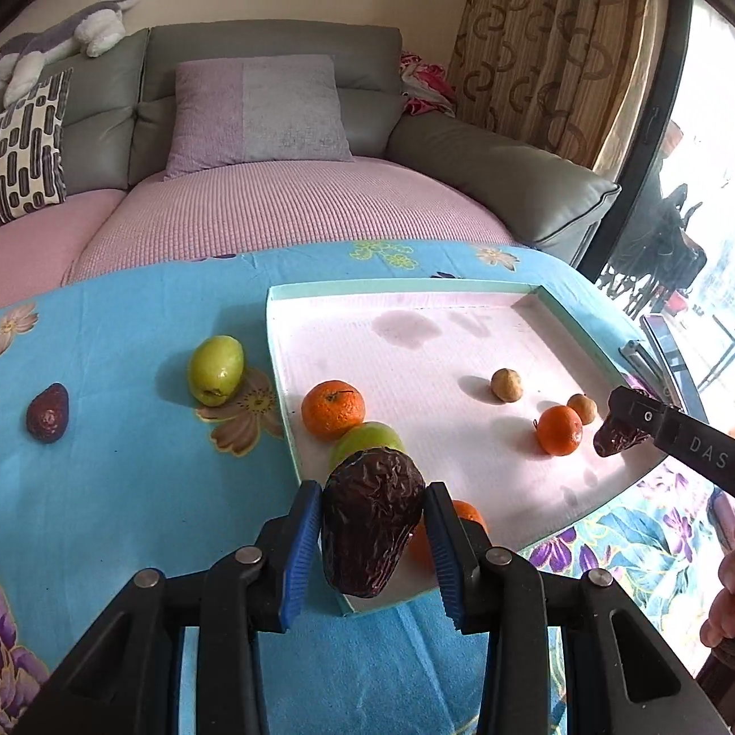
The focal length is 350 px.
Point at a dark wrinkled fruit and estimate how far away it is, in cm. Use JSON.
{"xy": [374, 493], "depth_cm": 11.4}
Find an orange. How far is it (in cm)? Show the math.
Position in the image: (333, 406)
Endpoints: (305, 426), (358, 391)
Apparent size = √((358 − 305)² + (426 − 391)²) = 64 px
Real size ≈ 3.6 cm
Distance = focal length × real size ÷ apparent size = 350 × 3.6 ÷ 64 = 19.7 cm
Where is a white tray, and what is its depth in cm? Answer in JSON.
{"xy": [420, 345], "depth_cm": 27.7}
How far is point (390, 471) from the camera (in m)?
0.118
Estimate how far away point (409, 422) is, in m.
0.225
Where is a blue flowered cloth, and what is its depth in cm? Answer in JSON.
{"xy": [157, 483], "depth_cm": 16.9}
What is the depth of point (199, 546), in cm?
15.3
